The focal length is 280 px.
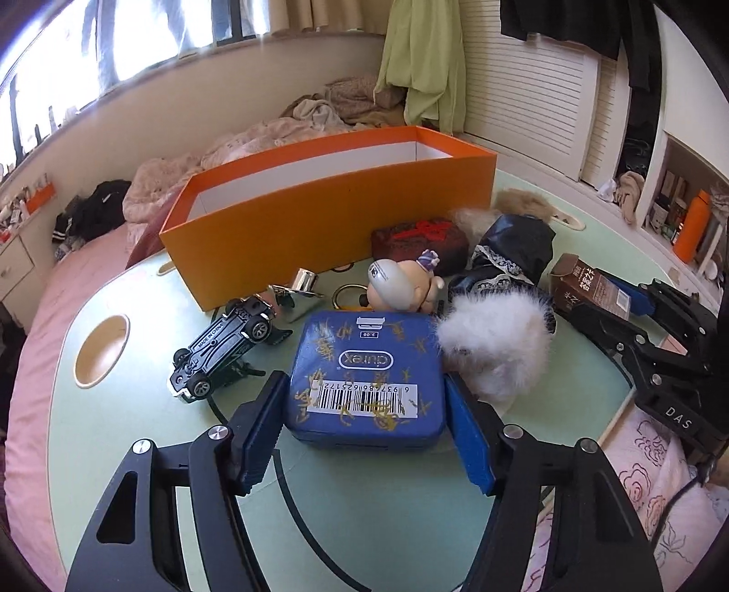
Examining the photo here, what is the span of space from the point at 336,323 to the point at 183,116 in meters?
1.349

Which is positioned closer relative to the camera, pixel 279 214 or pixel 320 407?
pixel 320 407

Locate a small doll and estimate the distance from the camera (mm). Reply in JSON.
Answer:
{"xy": [400, 283], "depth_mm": 134}

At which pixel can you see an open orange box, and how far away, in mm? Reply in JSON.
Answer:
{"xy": [328, 227], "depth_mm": 164}

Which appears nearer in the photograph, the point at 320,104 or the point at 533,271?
the point at 533,271

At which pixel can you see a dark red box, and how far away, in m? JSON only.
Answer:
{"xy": [419, 236], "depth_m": 0.169}

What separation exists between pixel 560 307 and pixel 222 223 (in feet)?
0.685

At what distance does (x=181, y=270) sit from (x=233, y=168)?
0.411ft

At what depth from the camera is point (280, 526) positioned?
3.34 inches

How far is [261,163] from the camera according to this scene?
8.88 inches

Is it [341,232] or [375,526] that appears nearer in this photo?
[375,526]

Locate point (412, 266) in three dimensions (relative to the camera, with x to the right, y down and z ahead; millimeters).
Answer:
(25, -20, 141)

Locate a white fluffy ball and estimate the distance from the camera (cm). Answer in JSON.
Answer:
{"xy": [496, 346], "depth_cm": 9.3}

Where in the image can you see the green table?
(99, 434)

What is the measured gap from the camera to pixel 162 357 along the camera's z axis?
0.494 feet

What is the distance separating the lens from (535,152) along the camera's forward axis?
721mm

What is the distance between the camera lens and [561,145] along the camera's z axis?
61.4 centimetres

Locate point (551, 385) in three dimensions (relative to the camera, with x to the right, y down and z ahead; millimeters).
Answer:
(99, 42, 118)

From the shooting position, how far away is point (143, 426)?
114 millimetres

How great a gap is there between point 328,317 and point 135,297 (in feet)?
0.698

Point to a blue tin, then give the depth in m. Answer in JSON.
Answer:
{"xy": [364, 364], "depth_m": 0.108}

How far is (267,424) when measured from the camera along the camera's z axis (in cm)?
8.5

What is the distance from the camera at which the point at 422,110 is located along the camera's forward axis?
86.4 cm
